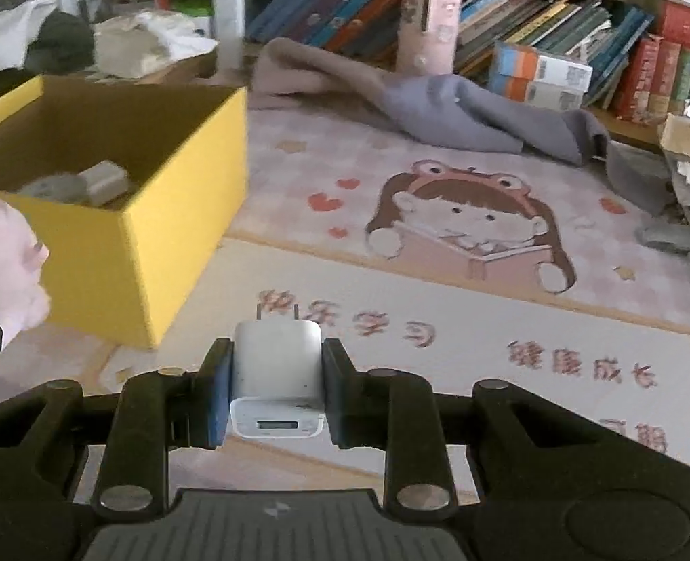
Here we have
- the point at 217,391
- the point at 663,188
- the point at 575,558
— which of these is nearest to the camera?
the point at 575,558

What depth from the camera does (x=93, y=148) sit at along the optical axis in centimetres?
48.0

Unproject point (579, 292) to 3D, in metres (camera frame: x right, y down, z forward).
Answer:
(0.221, 0.015, 0.441)

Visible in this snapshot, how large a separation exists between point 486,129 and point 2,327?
24.09 inches

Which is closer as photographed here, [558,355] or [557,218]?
[558,355]

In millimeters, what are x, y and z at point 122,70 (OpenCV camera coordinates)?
(-300, -285, 600)

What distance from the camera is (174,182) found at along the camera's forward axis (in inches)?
12.61

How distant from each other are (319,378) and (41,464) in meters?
0.069

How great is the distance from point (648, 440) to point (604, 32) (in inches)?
24.19

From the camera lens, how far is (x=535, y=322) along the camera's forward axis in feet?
1.329

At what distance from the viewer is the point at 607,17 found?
627 mm

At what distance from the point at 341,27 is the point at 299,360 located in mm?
746

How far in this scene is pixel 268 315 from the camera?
380 millimetres

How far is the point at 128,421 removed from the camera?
0.074 meters

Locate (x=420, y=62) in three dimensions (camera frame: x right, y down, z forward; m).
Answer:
(0.114, -0.305, 0.668)

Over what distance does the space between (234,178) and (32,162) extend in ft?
0.775

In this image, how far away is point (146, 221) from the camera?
28.8 centimetres

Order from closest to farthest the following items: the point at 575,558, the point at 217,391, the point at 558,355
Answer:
the point at 575,558 → the point at 217,391 → the point at 558,355

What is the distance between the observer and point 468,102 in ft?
2.061

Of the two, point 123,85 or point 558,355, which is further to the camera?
point 123,85

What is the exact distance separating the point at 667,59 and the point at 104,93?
0.836 m

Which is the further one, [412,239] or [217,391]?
[412,239]

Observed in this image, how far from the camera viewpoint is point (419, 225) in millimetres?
494
